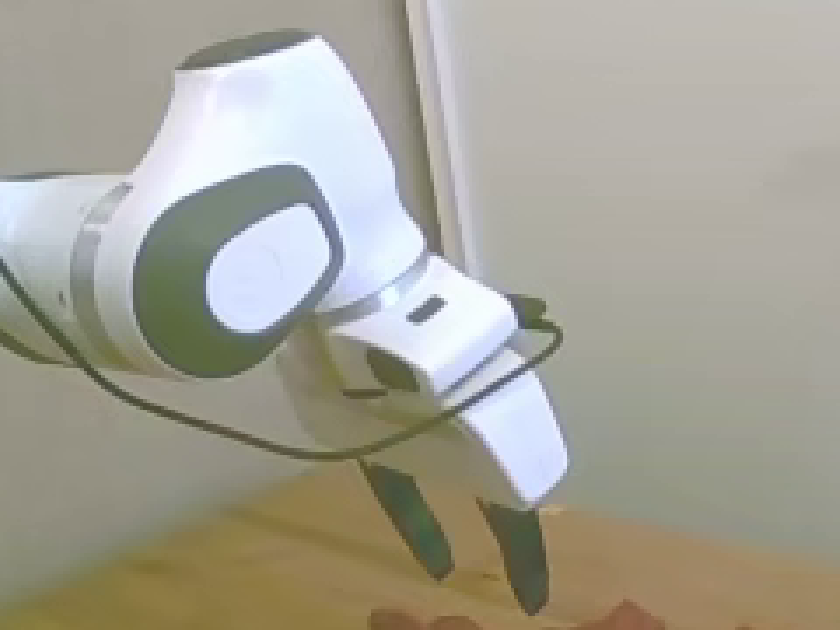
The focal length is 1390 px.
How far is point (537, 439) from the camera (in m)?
0.697
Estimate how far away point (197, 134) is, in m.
0.630
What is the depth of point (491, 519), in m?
0.755
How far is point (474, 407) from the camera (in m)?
0.677
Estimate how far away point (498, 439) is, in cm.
68.2
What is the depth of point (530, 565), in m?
0.779
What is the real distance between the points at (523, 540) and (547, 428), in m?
0.095
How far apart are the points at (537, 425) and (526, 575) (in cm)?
12.2
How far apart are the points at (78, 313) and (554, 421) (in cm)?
23.5
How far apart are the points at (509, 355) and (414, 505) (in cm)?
16.6
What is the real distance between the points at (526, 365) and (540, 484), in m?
0.061
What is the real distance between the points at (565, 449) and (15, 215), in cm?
29.1
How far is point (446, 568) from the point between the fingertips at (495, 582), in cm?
3.6
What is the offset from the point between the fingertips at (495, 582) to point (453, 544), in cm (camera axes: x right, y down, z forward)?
-2.6, -1.9, 2.1
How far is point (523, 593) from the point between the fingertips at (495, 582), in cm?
4.8
